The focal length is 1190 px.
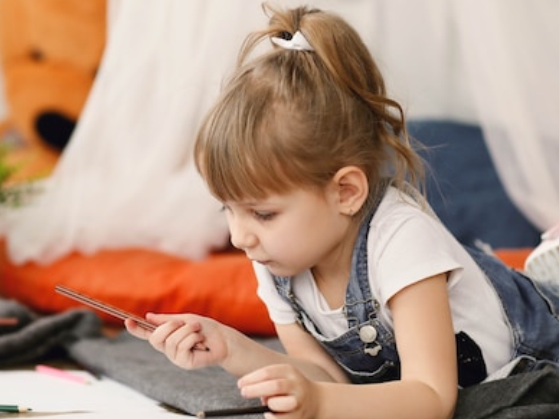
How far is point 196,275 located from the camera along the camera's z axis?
6.57 feet

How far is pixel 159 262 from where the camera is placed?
2097 millimetres

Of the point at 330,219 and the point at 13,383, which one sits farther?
the point at 13,383

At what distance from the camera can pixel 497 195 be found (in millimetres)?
2352

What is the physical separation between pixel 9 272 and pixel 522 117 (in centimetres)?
101

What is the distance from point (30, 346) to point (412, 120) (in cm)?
113

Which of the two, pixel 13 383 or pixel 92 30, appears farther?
pixel 92 30

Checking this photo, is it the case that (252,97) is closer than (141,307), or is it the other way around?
(252,97)

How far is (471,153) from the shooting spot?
2.47 m

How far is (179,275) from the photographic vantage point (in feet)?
6.64

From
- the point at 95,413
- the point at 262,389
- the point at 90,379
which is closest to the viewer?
the point at 262,389

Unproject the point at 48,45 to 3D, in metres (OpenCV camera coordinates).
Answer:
(-0.55, -0.39, 2.81)

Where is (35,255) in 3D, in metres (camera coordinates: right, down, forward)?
(-0.46, 0.09, 2.22)

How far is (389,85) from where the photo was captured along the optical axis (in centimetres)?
238

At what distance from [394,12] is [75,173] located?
0.83 meters

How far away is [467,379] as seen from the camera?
1346 millimetres

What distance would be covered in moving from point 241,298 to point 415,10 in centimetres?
95

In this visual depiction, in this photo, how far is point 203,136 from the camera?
122 centimetres

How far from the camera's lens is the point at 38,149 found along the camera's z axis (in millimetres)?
2856

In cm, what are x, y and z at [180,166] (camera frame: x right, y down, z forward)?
(-19, -8, 223)

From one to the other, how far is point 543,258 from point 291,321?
0.40 m

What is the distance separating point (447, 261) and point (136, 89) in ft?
3.65

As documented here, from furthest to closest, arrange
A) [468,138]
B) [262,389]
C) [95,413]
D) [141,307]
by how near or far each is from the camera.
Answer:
[468,138] > [141,307] > [95,413] > [262,389]
